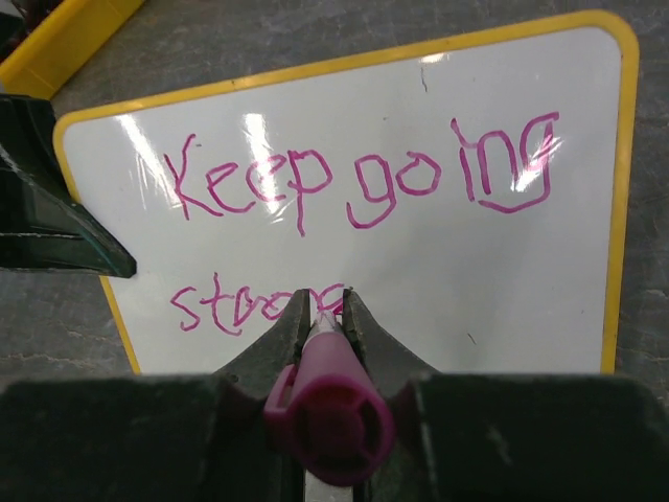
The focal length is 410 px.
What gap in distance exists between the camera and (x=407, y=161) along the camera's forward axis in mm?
196

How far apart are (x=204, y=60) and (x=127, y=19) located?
163mm

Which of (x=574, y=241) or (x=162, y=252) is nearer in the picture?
(x=574, y=241)

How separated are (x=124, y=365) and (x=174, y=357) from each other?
102mm

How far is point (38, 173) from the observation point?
243mm

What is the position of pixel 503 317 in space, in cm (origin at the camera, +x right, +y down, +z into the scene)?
(8.7, 3.4, 20.7)

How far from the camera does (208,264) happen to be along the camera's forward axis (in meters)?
0.25

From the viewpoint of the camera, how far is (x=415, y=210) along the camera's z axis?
202 mm

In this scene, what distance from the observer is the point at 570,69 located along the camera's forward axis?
167mm

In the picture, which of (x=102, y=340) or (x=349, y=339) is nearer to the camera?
(x=349, y=339)

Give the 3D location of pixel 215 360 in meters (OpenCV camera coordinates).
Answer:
(-0.077, 0.071, 0.267)

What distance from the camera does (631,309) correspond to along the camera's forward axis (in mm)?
253

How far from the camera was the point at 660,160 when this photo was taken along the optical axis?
0.28 metres

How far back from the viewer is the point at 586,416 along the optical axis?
3.3cm

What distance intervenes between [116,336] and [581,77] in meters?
0.38

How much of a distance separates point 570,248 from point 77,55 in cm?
58.5

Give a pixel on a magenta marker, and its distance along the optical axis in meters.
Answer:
(328, 409), 0.061 meters

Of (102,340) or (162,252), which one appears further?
(102,340)
